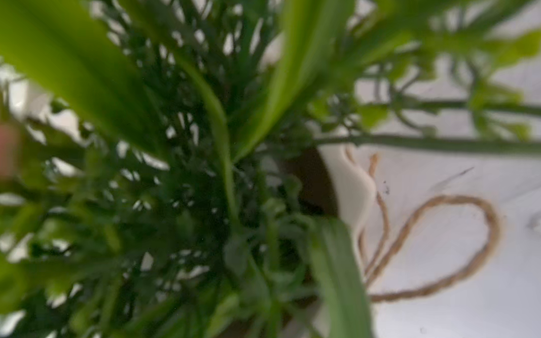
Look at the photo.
farther from viewpoint the point at (x=403, y=241) vs the point at (x=70, y=335): the point at (x=403, y=241)
the point at (x=385, y=335) to the point at (x=450, y=259) straight line: 3.8 cm
range to the point at (x=385, y=295): 14.1 cm
3D dist the point at (x=70, y=335) to the point at (x=379, y=251): 11.5 cm
